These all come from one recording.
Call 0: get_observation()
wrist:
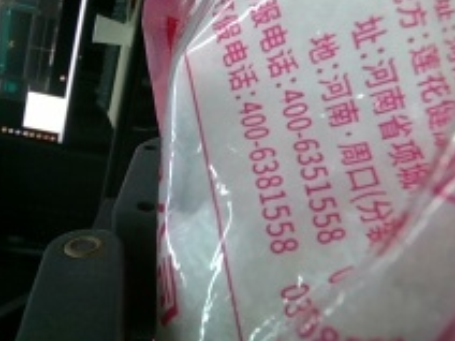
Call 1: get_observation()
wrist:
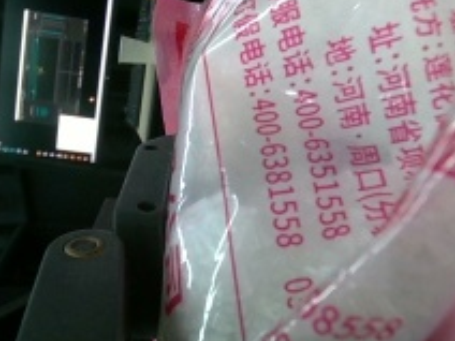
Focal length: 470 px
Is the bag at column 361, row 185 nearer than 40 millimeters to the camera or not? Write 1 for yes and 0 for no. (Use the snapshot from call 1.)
0
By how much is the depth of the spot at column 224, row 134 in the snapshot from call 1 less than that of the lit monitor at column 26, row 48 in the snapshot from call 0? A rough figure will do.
1614 millimeters
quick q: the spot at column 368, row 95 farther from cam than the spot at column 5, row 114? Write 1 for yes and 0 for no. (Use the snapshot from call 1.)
0
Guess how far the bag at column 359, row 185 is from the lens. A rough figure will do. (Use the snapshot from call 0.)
72 millimeters
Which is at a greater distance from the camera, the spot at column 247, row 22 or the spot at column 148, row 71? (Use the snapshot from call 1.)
The spot at column 148, row 71
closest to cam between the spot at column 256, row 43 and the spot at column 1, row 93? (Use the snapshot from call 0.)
The spot at column 256, row 43
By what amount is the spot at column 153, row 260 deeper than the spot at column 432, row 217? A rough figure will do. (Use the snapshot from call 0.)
22 millimeters
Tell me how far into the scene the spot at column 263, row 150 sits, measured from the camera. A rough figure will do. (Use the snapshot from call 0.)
77 millimeters
